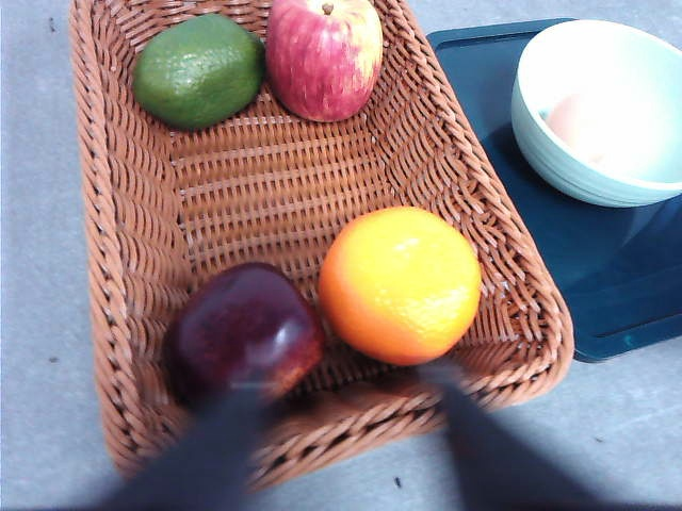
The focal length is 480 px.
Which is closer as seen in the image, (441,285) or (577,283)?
(441,285)

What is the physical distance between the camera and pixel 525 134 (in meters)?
0.299

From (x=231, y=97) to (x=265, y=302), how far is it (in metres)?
0.148

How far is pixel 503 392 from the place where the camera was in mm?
199

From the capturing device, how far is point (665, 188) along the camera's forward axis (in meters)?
0.270

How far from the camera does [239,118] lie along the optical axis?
31.5 centimetres

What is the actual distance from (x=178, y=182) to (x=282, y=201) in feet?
0.202

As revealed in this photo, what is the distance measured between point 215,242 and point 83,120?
0.285 feet

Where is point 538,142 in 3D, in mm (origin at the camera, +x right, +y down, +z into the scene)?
(110, -67, 290)

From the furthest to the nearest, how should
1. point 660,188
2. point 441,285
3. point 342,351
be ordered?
point 660,188
point 342,351
point 441,285

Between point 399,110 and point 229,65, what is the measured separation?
104 millimetres

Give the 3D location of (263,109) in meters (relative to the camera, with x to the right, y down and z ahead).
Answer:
(-0.060, -0.097, 0.322)

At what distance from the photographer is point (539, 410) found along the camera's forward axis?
0.261 m

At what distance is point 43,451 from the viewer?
0.222 meters

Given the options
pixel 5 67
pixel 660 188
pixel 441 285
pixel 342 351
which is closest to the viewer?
pixel 441 285

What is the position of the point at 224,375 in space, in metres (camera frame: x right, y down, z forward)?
(-0.051, 0.047, 0.188)

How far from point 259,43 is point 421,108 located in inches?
4.19

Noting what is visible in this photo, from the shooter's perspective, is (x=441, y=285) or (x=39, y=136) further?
(x=39, y=136)

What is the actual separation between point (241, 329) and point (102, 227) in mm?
80

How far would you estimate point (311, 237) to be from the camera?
282 millimetres

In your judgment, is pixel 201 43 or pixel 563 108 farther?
pixel 563 108

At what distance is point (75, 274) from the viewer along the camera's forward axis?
265 millimetres

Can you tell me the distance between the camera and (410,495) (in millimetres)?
233
